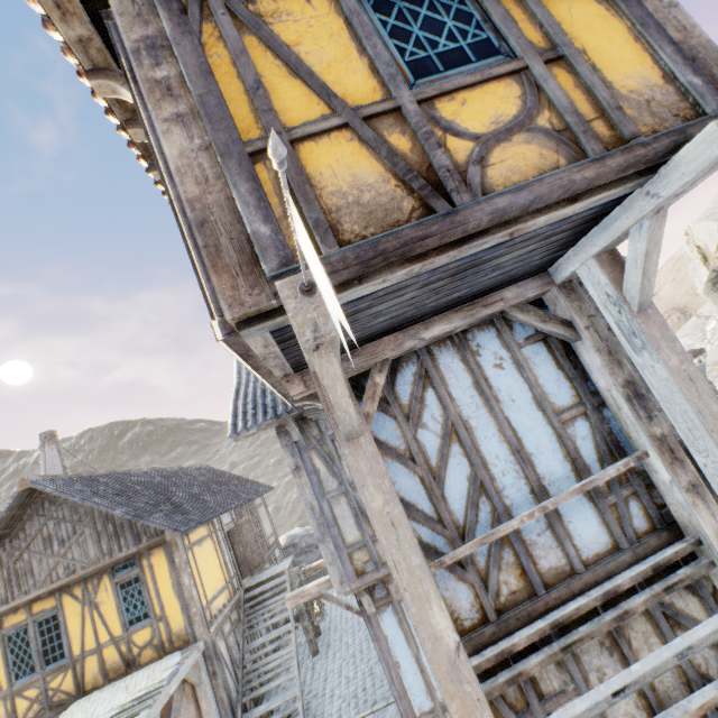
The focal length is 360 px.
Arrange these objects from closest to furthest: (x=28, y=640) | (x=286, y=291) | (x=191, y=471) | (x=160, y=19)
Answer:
(x=286, y=291), (x=160, y=19), (x=28, y=640), (x=191, y=471)

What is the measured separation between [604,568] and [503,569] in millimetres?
967

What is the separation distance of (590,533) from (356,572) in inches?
147

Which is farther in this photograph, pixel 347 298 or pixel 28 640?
pixel 28 640

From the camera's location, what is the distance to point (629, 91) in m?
2.55

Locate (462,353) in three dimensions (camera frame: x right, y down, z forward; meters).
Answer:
(1.15, -0.06, 3.98)

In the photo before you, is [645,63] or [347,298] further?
[645,63]

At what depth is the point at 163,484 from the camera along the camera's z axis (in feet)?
46.8

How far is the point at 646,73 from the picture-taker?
2602 millimetres

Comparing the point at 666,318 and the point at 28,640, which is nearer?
the point at 28,640

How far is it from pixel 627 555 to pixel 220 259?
4452mm

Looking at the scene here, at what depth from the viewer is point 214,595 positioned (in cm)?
1138

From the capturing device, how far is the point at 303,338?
207 cm

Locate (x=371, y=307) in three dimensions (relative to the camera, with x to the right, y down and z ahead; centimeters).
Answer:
(10, -39, 275)

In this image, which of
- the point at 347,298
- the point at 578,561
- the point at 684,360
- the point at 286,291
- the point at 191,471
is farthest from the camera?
the point at 191,471

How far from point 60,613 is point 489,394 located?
43.3ft

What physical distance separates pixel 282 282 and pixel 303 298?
0.45 feet

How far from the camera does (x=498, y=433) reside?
3.79 m

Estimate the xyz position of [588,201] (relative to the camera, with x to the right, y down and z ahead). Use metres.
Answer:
(1.57, -1.08, 2.45)

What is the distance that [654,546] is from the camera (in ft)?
11.5

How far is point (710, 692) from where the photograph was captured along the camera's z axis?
305cm

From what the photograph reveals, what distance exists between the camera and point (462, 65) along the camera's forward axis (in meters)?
2.55

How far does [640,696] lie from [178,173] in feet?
18.5
